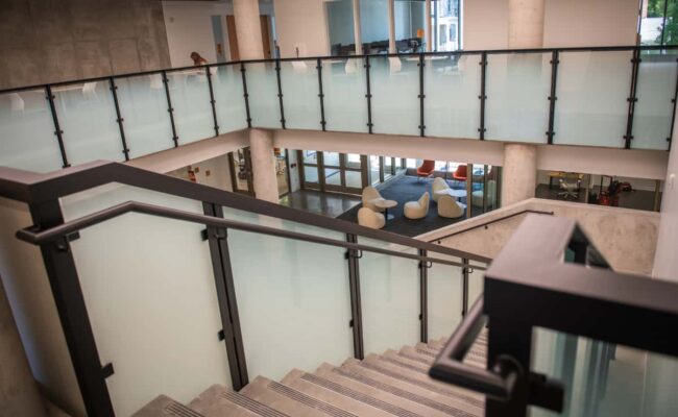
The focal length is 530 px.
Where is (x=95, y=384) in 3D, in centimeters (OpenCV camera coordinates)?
(-99, 71, 215)

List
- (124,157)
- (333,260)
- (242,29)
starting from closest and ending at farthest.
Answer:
(333,260) → (124,157) → (242,29)

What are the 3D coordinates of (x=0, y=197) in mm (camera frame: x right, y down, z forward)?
(-1311, -42, 2053)

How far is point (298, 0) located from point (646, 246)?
11.0 meters

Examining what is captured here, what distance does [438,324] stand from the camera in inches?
261

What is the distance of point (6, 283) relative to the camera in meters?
2.25

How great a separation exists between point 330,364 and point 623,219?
6.76 m

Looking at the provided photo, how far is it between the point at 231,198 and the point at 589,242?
5.47 ft

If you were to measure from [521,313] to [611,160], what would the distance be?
9165mm

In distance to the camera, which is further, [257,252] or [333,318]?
[333,318]

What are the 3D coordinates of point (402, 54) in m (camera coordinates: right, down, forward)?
(1.19, -2.89, 9.97)

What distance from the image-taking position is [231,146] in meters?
13.1

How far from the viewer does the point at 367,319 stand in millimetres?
4898

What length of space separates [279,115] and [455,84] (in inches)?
165

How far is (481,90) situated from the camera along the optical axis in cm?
943

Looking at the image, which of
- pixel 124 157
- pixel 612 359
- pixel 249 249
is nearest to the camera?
pixel 612 359

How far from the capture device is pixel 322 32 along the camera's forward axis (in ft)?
48.9

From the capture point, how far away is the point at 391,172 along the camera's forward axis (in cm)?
1981

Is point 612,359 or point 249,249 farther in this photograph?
point 249,249

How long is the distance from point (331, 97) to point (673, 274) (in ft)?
25.7

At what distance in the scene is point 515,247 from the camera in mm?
1246

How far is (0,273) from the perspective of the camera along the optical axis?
223cm
